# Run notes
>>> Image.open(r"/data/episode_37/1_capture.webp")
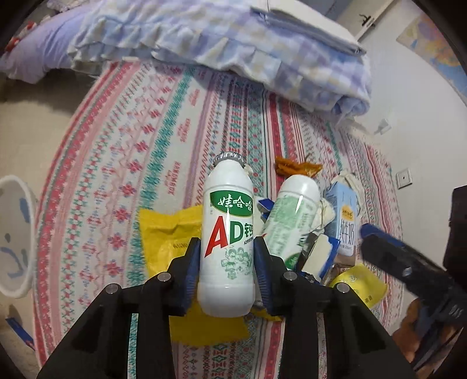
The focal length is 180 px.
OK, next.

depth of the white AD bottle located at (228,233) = 4.2 inches
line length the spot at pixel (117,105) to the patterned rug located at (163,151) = 4.5 inches
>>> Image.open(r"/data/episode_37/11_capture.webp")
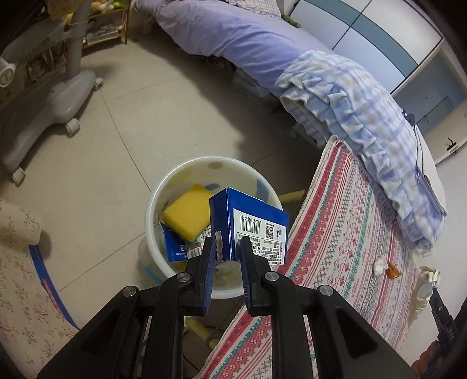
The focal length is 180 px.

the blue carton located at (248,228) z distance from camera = 5.6 inches
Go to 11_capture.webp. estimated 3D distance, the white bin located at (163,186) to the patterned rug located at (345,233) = 12.1 inches
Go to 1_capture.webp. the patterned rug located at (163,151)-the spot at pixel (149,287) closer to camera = The spot at pixel (149,287)
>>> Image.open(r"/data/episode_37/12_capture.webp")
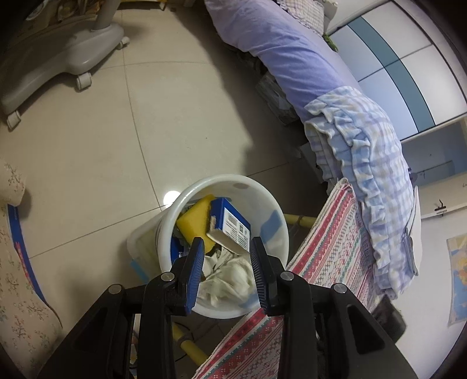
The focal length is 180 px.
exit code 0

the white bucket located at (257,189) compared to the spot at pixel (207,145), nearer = The white bucket located at (257,189)
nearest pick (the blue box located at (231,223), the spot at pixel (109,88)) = The blue box located at (231,223)
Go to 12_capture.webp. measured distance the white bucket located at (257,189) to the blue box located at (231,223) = 2.4 inches
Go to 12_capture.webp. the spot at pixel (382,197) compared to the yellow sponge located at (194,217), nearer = The yellow sponge located at (194,217)
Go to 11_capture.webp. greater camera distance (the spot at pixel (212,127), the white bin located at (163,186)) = The spot at pixel (212,127)
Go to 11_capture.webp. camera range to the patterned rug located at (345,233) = 10.7 inches
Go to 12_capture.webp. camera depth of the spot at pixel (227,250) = 10.1 inches
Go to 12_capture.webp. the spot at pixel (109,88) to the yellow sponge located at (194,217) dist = 22.7 inches
